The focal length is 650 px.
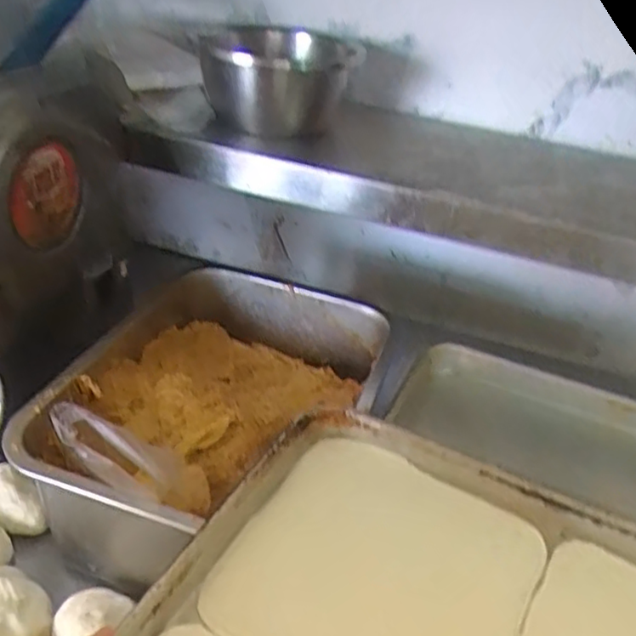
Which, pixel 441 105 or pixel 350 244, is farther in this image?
pixel 350 244

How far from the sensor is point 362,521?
459 millimetres

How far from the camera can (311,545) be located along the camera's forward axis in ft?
1.435

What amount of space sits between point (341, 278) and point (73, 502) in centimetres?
62.3

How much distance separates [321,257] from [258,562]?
663 mm

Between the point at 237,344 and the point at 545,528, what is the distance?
15.60 inches

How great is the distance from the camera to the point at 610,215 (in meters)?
0.628

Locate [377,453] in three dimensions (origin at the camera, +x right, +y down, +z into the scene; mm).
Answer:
(47, 108, 517)

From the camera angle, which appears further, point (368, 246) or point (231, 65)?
point (368, 246)

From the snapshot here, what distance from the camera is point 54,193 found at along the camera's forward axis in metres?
0.592

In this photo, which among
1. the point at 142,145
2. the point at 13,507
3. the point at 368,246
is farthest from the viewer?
the point at 368,246

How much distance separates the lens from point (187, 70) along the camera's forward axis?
2.574 ft

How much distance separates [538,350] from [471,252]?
0.186 metres

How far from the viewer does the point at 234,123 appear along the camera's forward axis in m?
0.778

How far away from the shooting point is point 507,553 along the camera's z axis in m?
0.453

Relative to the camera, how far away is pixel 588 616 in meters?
0.420

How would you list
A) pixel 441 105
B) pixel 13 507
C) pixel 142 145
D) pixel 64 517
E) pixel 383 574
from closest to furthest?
pixel 383 574
pixel 64 517
pixel 13 507
pixel 142 145
pixel 441 105

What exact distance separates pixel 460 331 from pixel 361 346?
12.86 inches

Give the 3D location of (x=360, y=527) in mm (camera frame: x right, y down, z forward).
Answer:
(29, 146, 453)

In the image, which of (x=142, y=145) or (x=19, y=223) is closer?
(x=19, y=223)

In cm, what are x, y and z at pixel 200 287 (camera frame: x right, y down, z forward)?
(-13.3, -3.4, 73.7)

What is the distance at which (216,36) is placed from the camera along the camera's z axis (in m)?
0.726

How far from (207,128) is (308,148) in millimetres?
130
